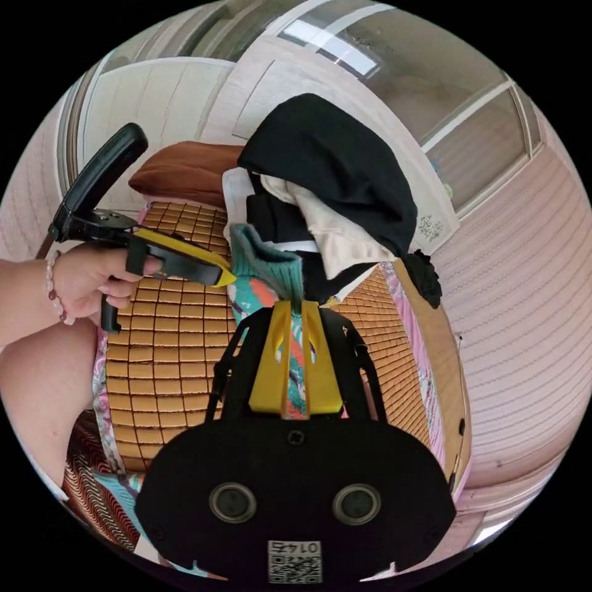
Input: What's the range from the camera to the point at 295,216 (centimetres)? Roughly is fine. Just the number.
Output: 24
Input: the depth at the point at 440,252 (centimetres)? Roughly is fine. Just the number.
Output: 122
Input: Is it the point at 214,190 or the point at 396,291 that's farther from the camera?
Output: point at 396,291
